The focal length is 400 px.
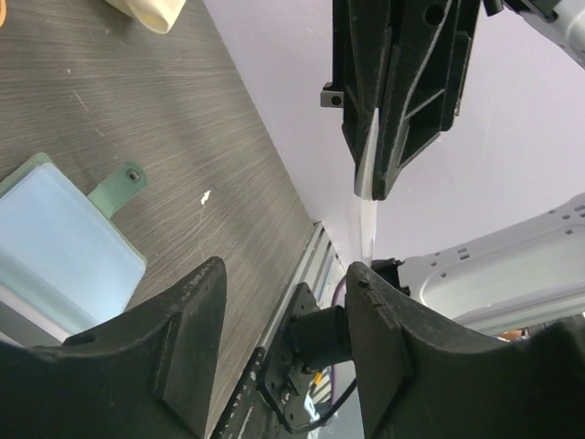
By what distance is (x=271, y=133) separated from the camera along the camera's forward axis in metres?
0.69

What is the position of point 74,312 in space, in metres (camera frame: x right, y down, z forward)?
(-0.123, 0.053, 0.221)

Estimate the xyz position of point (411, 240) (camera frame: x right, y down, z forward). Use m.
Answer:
(0.215, 0.039, 0.712)

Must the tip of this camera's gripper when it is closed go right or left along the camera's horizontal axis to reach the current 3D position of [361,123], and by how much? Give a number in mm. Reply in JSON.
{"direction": "right", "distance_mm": 32}

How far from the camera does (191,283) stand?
115 mm

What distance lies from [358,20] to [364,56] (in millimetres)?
17

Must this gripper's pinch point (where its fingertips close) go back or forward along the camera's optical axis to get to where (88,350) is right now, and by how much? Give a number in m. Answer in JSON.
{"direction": "back", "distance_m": 0.085}

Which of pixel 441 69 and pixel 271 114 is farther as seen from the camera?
pixel 271 114

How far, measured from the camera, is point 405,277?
1.302ft

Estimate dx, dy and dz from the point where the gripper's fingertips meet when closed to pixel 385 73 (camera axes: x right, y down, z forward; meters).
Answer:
(0.043, -0.082, 0.023)

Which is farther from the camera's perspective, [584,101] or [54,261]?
[584,101]

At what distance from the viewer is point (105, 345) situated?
69 mm

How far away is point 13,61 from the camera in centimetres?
25.8

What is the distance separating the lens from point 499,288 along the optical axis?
1.184 feet

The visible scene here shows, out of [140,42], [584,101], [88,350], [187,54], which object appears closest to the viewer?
[88,350]

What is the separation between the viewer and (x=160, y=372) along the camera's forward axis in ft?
0.24

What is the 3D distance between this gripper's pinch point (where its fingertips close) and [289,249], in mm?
415

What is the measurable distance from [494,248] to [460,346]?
0.34 meters

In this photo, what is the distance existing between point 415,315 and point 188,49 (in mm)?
506

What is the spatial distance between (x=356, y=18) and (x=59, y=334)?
21.8 cm

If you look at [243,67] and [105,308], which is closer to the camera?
[105,308]

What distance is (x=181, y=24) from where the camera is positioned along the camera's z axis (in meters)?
0.51

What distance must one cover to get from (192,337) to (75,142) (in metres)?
0.24

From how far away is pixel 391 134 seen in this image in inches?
6.45

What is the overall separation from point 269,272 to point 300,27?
390 mm

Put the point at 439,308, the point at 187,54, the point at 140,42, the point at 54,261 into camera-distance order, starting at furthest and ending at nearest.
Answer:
the point at 187,54 > the point at 140,42 > the point at 439,308 > the point at 54,261

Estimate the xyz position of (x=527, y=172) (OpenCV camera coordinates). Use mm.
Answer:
(375, -75, 626)
